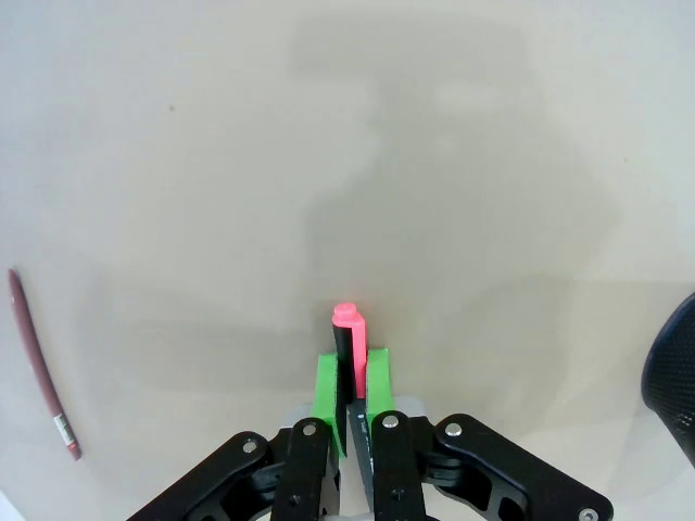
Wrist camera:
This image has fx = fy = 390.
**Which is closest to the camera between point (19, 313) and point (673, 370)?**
point (673, 370)

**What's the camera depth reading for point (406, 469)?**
8.8 cm

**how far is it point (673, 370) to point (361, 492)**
16.9 cm

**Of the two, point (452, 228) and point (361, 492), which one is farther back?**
point (361, 492)

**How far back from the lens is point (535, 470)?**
8.0 cm

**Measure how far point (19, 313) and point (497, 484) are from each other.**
24.0 cm

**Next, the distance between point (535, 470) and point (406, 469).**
3.2 cm

